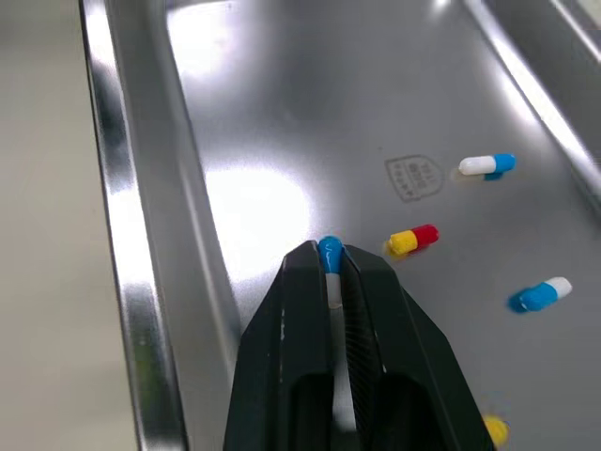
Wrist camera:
Less than 10 centimeters between the lens and pixel <246, 181>?

no

Along the viewing direction, how far away is pixel <407, 317>, in cm?

about 6.8 centimeters

Now determine: pixel <432, 213> or pixel <69, 381>, which is farther from the camera?

pixel <432, 213>

depth from camera for pixel <245, 223>
[cm]

about 13.5 centimeters

Let me check the distance from pixel <432, 213> to pixel <407, 317>. [cm]

about 8.8 centimeters

Depth of pixel <87, 35> from the viewer, in cm?

about 13.1 centimeters

